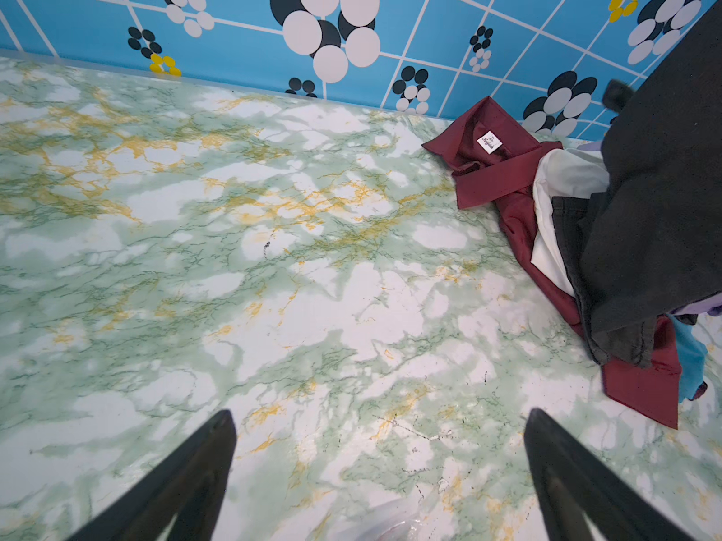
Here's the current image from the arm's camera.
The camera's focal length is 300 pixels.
Estimate the distance from the camera to the spot at pixel (502,88).
[1] 28.3cm
[2] 55.7cm
-> 2
In terms of depth, which comes first from the camera: the spot at pixel (241,36) or the spot at pixel (71,425)?
[1] the spot at pixel (241,36)
[2] the spot at pixel (71,425)
-> 2
Please tell me the depth of the spot at pixel (423,44) as seen from the camera.
[1] 363.9cm
[2] 93.1cm
[3] 184.0cm
[4] 47.1cm
-> 4
Depth to the spot at pixel (88,63), please.
[1] 40.3cm
[2] 83.5cm
[3] 173.0cm
-> 1
